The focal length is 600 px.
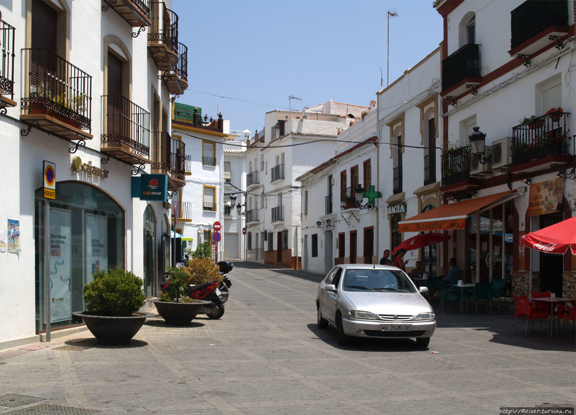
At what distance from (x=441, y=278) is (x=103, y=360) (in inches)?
498

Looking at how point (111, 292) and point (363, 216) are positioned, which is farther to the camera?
point (363, 216)

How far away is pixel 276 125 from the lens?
50969 mm

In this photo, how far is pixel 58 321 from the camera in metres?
11.4

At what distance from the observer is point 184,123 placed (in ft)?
141

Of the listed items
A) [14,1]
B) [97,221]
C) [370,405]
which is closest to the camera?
[370,405]

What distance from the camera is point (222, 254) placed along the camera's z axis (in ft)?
147

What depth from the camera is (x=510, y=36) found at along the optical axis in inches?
694

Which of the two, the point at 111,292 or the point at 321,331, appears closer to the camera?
the point at 111,292

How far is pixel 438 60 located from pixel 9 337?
59.5 ft

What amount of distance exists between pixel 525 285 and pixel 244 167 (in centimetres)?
4836

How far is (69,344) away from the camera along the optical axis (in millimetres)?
10391

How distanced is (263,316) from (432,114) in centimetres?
1151

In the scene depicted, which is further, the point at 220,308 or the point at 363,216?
the point at 363,216

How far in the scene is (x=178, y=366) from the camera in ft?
29.0

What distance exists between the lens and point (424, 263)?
23625mm

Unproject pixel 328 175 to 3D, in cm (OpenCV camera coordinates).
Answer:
(254, -196, 3719)

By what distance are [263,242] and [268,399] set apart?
1829 inches

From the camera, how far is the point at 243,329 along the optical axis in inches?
528

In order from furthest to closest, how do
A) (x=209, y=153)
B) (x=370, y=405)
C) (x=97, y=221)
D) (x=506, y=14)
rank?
(x=209, y=153) → (x=506, y=14) → (x=97, y=221) → (x=370, y=405)

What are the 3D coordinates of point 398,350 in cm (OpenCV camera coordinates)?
(201, 260, 1086)

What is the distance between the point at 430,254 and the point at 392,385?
1587 centimetres

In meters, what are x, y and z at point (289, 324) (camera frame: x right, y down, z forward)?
(0.04, 2.85, 14.60)
